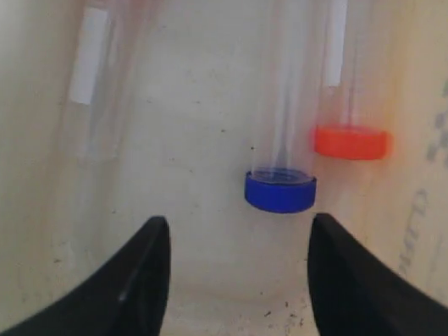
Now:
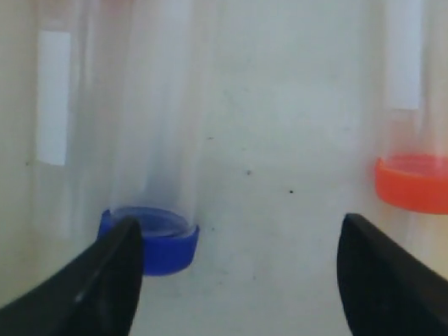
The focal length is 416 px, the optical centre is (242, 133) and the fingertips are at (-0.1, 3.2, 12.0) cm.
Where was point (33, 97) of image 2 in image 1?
[73, 54]
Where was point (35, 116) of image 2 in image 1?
[72, 67]
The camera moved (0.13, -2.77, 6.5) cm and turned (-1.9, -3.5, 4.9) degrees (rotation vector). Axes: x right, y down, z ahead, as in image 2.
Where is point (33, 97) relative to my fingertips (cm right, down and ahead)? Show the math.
Same point in image 1: (73, 54)
Lens distortion: small
Without the rotation = (73, 54) rotated by (1.9, 3.5, -4.9) degrees = (94, 55)
Disparity in x = 94 - 33 = 61 px
Pixels from centre = 94 - 242 = -148 px
Depth = (focal length × move right - pixels from centre × move ahead) / disparity = (416 × 0.13 - (-148) × 6.5) / 61 = (54.08 - (-962)) / 61 = 1016.08 / 61 = 16.7 cm
Right of the camera = (x - centre x) × depth / focal length = (33 - 242) × 16.7 / 416 = -8.4 cm
Down from the camera = (y - centre y) × depth / focal length = (97 - 133) × 16.7 / 416 = -1.4 cm
Offset = (right, down, depth) - fingertips = (-8.4, -1.4, 16.7) - (-0.1, 3.2, 12.0) = (-8.3, -4.6, 4.7) cm
If I closed now, would that point be between the fingertips? no
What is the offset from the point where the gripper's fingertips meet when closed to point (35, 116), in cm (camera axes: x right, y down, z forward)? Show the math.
Same point in image 1: (72, 67)
Lens distortion: small
Without the rotation = (72, 67) rotated by (1.9, 3.5, -4.9) degrees = (95, 68)
Disparity in x = 95 - 35 = 60 px
Pixels from centre = 95 - 242 = -147 px
Depth = (focal length × move right - pixels from centre × move ahead) / disparity = (416 × 0.13 - (-147) × 6.5) / 60 = (54.08 - (-955.5)) / 60 = 1009.58 / 60 = 16.8 cm
Right of the camera = (x - centre x) × depth / focal length = (35 - 242) × 16.8 / 416 = -8.4 cm
Down from the camera = (y - centre y) × depth / focal length = (116 - 133) × 16.8 / 416 = -0.7 cm
Offset = (right, down, depth) - fingertips = (-8.4, -0.7, 16.8) - (-0.1, 3.2, 12.0) = (-8.3, -3.9, 4.8) cm
If I closed now, would that point be between the fingertips? no
